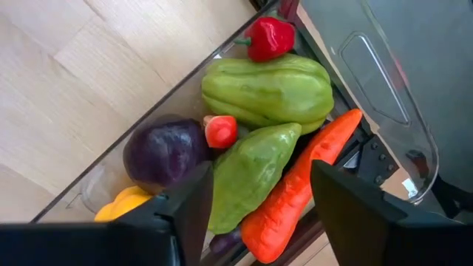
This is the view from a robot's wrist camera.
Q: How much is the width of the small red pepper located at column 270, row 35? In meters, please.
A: 0.035 meters
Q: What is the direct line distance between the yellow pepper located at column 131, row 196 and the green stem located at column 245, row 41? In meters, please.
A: 0.150 meters
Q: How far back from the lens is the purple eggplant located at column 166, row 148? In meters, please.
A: 0.177 meters
